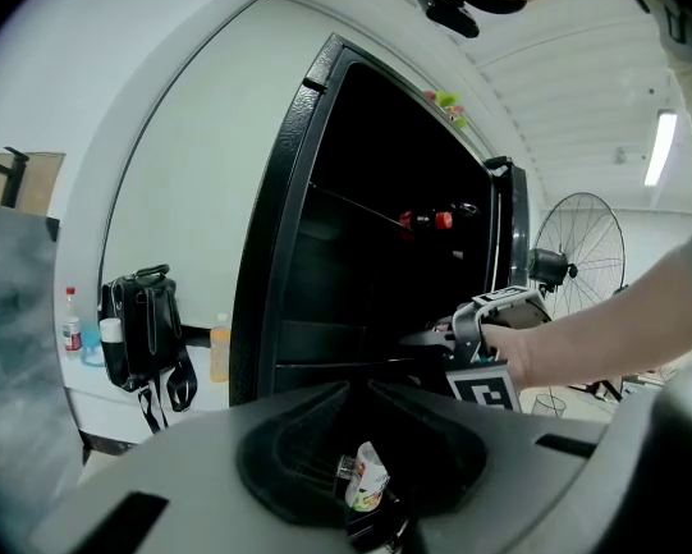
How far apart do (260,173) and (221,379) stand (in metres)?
0.79

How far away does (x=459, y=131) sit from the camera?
9.54 inches

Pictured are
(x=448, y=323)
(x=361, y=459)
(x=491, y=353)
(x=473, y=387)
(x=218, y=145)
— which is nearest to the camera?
(x=473, y=387)

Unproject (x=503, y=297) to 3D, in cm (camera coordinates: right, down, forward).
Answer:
(17.7, 2.1, 17.9)

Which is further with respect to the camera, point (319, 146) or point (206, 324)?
point (206, 324)

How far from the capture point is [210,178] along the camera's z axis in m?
0.64

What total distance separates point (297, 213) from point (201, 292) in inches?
28.77

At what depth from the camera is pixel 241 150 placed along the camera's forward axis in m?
0.68

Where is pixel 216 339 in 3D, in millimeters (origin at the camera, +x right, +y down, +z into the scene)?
(-403, 189, 522)

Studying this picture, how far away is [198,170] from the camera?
611mm

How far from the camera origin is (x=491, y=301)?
0.592 feet

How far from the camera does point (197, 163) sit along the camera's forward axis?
1.986 ft

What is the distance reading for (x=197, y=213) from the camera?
627 mm

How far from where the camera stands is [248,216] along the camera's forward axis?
71.4 cm

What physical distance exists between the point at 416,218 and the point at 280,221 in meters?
0.28

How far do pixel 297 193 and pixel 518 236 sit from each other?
1.180ft

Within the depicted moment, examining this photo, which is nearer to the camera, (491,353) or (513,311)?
(491,353)
